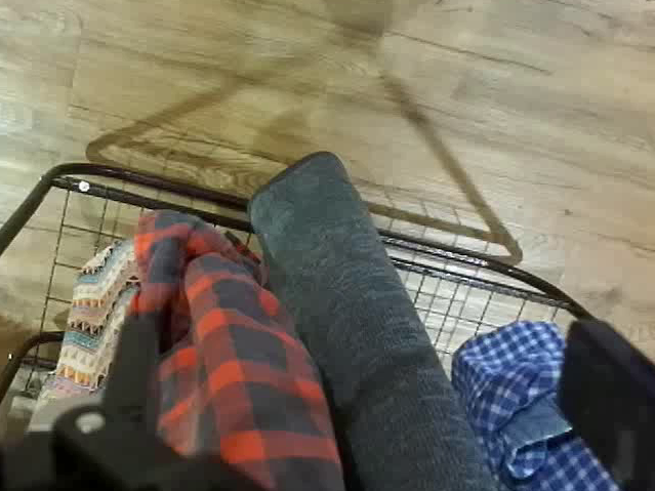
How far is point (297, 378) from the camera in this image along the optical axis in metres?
0.32

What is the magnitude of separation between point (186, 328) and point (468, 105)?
1.03 m

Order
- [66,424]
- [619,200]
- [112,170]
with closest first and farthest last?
[66,424], [112,170], [619,200]

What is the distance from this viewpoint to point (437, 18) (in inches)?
50.21

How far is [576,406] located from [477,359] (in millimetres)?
356

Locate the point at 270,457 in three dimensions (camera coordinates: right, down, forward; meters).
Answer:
(-0.021, 0.076, 0.265)

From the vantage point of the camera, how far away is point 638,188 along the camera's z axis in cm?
143.0

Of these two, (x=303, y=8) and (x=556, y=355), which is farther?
(x=303, y=8)

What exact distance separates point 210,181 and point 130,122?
16.7cm

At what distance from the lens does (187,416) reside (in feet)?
1.03

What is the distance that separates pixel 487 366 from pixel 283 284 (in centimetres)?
13.9

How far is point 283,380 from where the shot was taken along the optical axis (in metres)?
0.31

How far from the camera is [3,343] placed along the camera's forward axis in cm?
128.8

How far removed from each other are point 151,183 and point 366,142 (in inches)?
14.81

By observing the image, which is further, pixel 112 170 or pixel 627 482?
pixel 112 170

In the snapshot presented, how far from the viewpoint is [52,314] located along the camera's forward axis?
4.239ft

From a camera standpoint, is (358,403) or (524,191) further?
(524,191)

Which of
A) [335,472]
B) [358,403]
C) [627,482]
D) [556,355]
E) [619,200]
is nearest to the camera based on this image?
[627,482]

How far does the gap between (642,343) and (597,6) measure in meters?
0.64

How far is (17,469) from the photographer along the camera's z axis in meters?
0.11

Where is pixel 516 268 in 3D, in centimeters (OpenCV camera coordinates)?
(32.6, 4.1, 138.0)

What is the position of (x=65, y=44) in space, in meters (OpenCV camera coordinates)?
(-0.422, -0.324, 1.179)

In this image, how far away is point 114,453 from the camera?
10.4 cm
